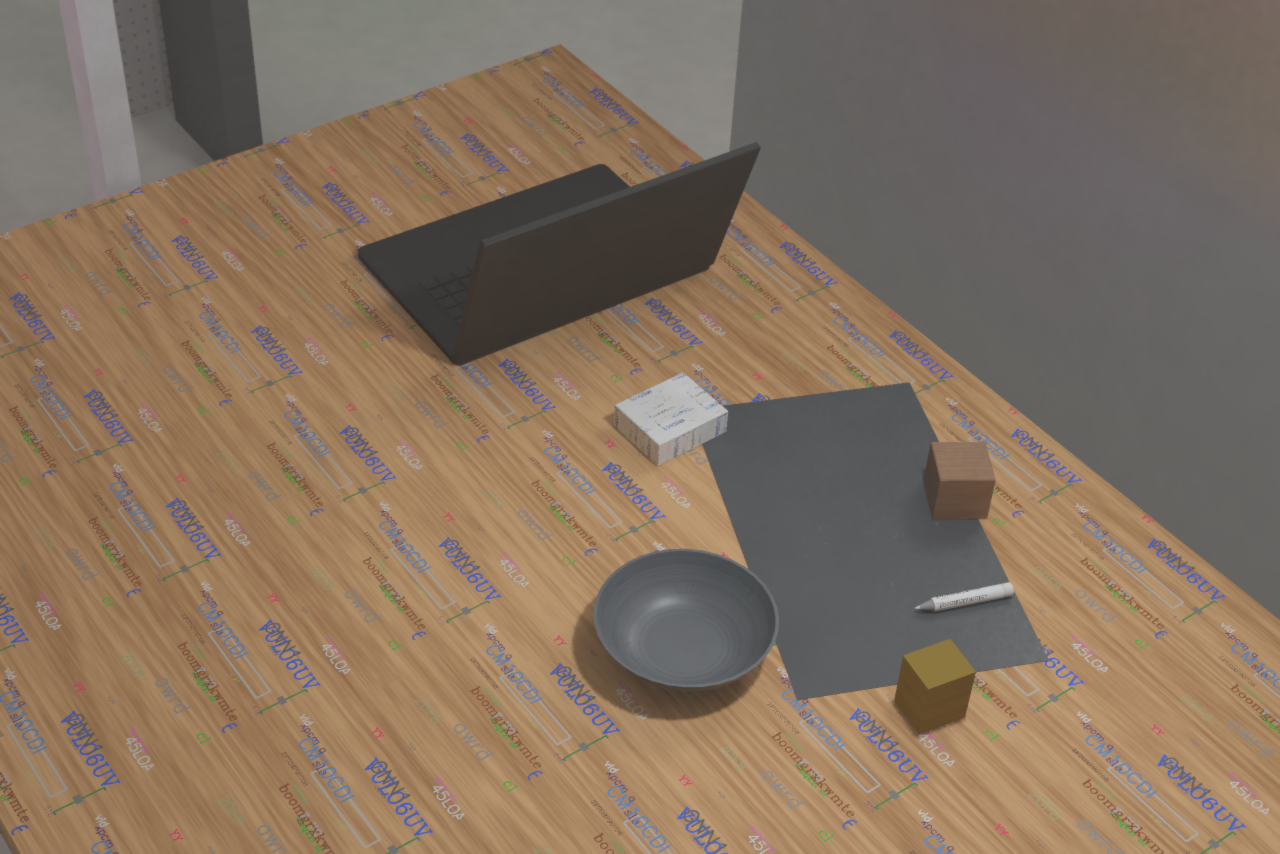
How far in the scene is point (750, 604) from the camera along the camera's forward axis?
174.8 cm

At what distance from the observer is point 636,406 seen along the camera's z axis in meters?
1.928

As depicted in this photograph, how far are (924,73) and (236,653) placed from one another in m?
1.165

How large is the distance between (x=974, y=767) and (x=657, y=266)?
0.673 m

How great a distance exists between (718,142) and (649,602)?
235.1 cm

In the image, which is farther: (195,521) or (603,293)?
(603,293)

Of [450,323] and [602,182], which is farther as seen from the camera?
[602,182]

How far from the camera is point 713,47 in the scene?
4.259m

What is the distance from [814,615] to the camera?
5.812 ft

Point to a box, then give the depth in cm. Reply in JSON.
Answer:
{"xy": [670, 418], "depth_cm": 191.7}

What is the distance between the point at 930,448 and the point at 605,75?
243.5 cm

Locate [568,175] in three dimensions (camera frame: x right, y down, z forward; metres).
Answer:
(-0.082, -0.289, 2.244)

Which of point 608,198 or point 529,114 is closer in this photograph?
point 608,198

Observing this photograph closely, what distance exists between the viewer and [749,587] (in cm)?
175.2

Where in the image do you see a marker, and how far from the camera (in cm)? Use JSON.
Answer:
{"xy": [968, 597], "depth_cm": 178.0}

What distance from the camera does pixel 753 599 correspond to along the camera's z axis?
68.79 inches

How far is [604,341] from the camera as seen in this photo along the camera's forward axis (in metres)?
2.046

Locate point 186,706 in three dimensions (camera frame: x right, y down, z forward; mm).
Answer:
(-386, 238, 1665)

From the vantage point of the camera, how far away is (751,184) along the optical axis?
2.798m
